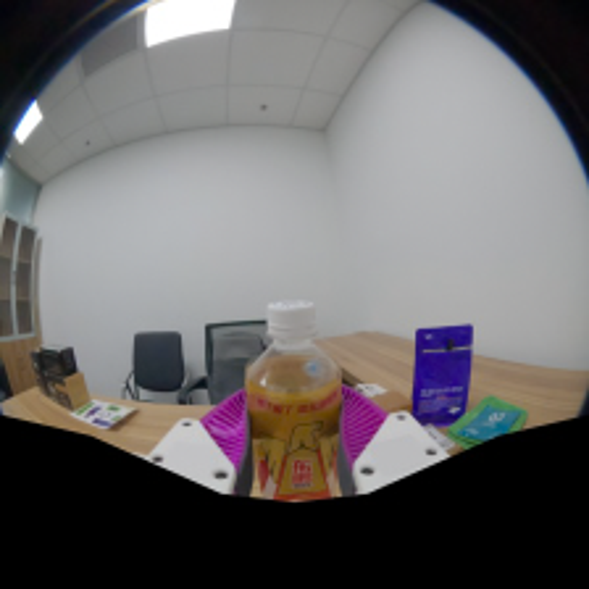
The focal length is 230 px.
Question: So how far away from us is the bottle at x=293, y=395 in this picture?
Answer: 0.092 m

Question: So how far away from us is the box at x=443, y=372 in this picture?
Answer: 0.340 m

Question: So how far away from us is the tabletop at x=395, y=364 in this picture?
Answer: 0.761 m

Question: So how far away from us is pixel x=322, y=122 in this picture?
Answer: 1.674 m

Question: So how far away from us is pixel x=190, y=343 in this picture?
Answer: 1.503 m

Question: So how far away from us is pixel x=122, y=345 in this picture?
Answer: 1.351 m

